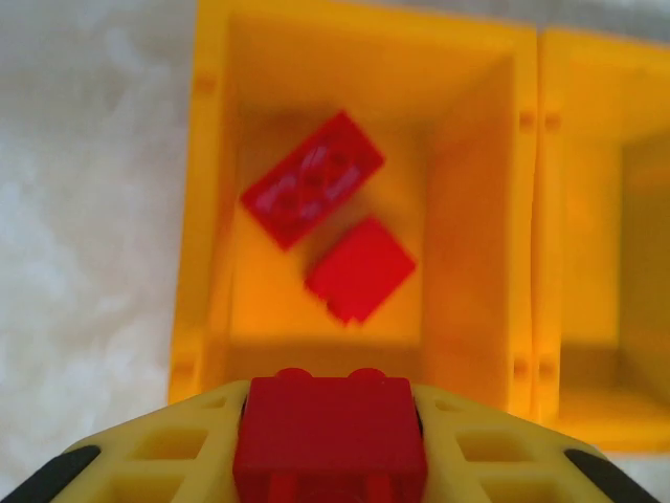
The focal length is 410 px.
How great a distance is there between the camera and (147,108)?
0.656ft

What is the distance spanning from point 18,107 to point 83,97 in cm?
2.9

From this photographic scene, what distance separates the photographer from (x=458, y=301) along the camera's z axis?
17.8 centimetres

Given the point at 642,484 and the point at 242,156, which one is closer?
the point at 242,156

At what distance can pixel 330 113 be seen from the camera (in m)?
0.21

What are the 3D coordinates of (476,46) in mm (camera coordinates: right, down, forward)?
(53, -74, 145)

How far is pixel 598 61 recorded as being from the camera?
15.2 cm

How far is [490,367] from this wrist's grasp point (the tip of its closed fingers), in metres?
0.08

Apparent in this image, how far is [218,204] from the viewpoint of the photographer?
0.14 m

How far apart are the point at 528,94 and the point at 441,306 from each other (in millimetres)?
97

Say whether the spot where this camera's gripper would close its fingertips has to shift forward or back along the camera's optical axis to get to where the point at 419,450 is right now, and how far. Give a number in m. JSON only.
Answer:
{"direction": "back", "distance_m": 0.026}

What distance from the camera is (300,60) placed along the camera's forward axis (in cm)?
15.8

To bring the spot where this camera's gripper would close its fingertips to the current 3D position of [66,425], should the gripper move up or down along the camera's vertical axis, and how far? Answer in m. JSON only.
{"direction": "down", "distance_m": 0.046}

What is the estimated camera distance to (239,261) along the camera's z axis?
0.20m

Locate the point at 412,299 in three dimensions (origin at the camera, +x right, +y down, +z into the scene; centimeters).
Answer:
(4.4, 2.3, 21.6)

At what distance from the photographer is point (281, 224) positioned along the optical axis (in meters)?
0.18

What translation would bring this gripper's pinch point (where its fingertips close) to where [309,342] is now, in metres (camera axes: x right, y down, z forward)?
(-0.010, 0.009, 0.113)

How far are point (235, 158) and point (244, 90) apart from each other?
32 mm

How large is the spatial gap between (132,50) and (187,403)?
0.620ft

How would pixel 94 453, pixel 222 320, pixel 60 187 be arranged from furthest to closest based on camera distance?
1. pixel 60 187
2. pixel 222 320
3. pixel 94 453

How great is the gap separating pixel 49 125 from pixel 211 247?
0.13 metres

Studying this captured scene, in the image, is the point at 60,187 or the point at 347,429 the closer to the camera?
the point at 347,429

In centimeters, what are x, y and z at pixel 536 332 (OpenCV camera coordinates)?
(7.3, 2.7, 14.3)

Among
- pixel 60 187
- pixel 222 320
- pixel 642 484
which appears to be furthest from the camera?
pixel 642 484

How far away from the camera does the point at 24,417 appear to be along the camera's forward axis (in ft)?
0.62

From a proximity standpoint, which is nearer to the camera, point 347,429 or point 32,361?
point 347,429

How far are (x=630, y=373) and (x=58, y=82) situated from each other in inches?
13.11
